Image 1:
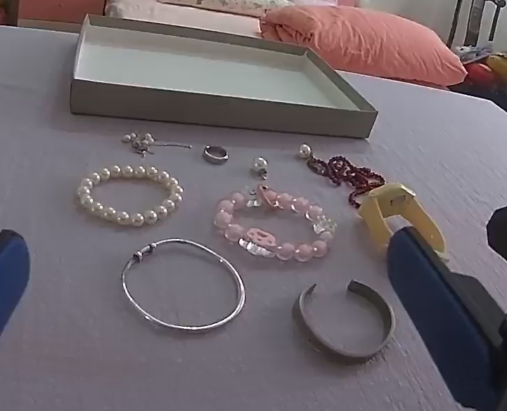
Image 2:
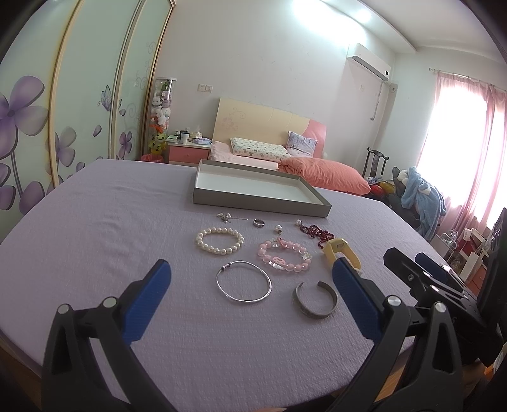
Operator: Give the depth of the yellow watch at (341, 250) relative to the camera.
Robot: I'd say 13.1 in.
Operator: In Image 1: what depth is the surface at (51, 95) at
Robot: The depth is 14.8 in.
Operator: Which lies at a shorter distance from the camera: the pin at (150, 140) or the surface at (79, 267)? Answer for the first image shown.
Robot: Closer: the surface at (79, 267)
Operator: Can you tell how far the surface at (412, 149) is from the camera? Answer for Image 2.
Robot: About 79.0 in.
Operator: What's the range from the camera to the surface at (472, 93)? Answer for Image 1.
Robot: The camera is 89.5 in from the surface at (472, 93).
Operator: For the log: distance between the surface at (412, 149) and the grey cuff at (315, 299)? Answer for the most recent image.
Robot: Estimated: 117.9 in.
